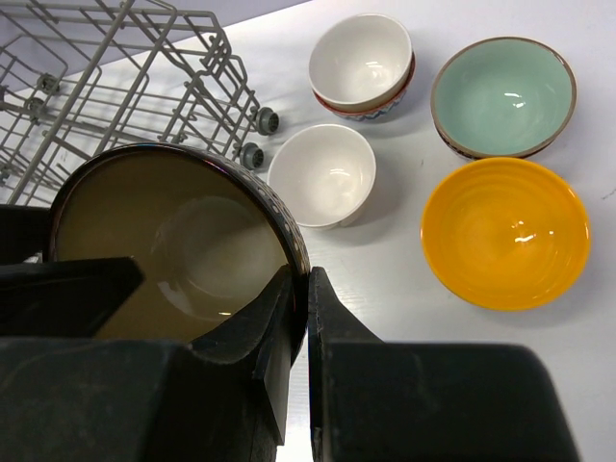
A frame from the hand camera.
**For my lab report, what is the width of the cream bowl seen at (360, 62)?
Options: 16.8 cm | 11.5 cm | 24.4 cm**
11.5 cm

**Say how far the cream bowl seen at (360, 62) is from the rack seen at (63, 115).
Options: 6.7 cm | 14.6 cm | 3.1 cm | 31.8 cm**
31.8 cm

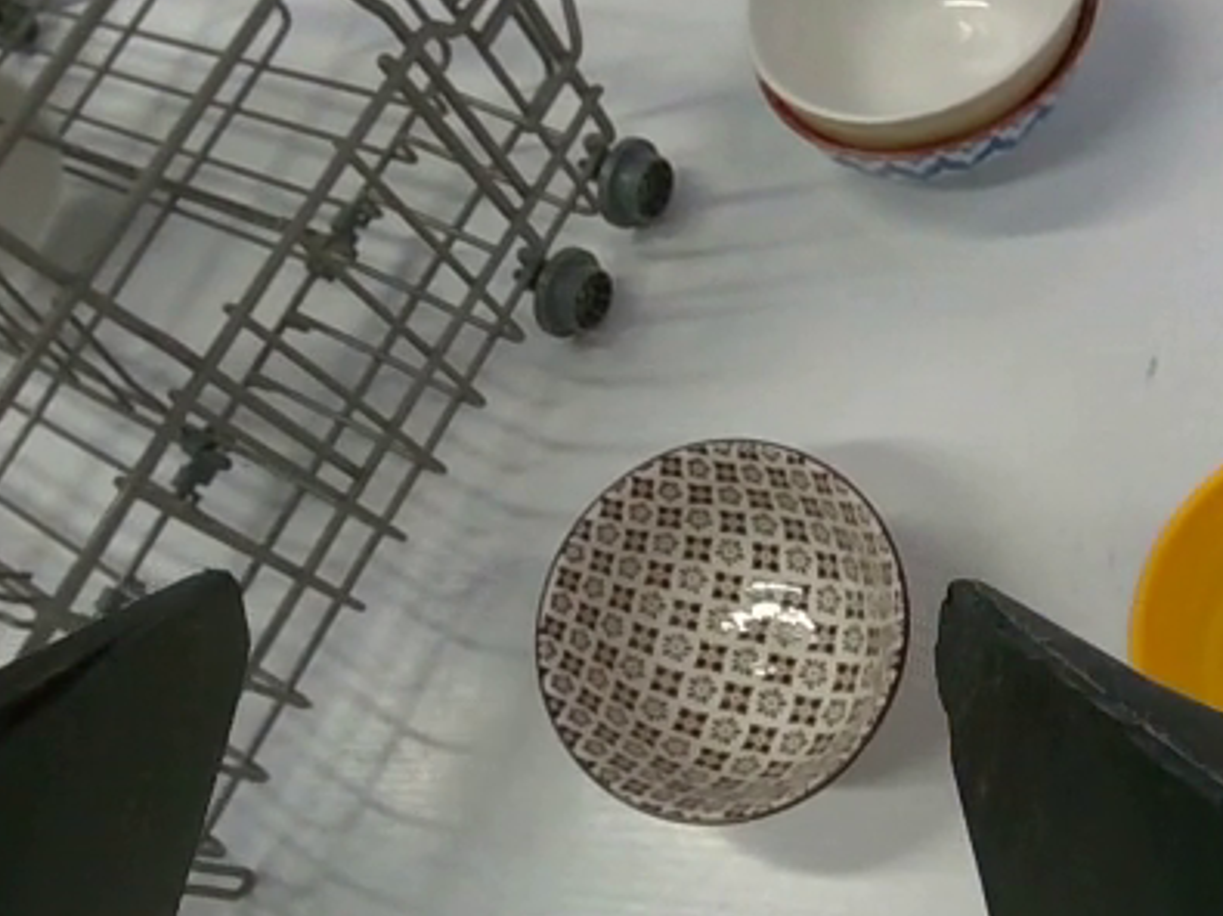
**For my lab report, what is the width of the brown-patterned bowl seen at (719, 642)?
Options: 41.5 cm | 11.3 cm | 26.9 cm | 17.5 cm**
11.3 cm

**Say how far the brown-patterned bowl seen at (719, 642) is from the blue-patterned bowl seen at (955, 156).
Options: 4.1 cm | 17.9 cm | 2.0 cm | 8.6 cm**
17.9 cm

